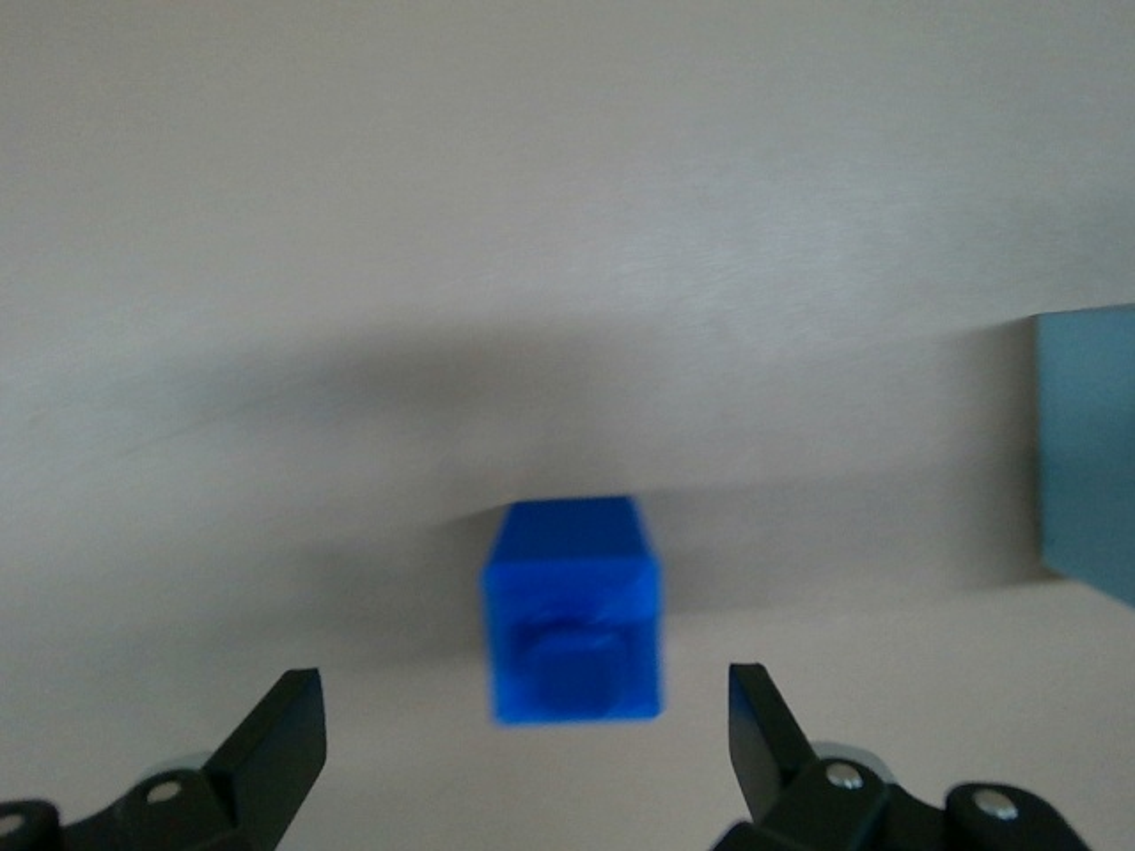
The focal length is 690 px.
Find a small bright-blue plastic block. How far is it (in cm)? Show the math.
Pixel: (573, 577)
Edges: (486, 615), (659, 606)
Size in the image = sqrt((659 - 486)^2 + (615 - 606)^2) = 173 px
Actual size ≈ 4.6 cm
Depth = focal length * actual size / size in the image = 690 * 4.6 / 173 = 18.3 cm
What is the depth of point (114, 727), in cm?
26.0
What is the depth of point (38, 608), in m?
0.253
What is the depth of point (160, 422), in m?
0.243
